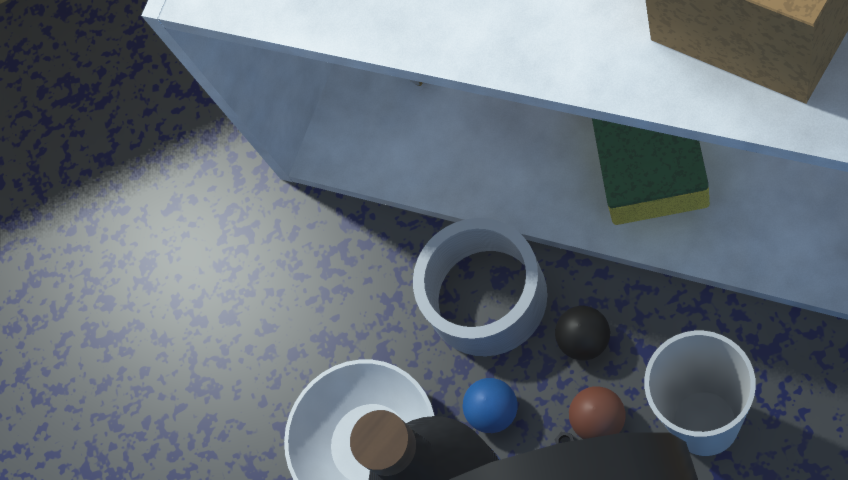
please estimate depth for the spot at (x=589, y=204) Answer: 0.949 m
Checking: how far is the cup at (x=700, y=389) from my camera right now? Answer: 0.882 m
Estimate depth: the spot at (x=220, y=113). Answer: 1.071 m
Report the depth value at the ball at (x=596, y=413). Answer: 0.863 m
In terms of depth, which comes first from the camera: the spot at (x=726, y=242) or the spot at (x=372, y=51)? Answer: the spot at (x=372, y=51)
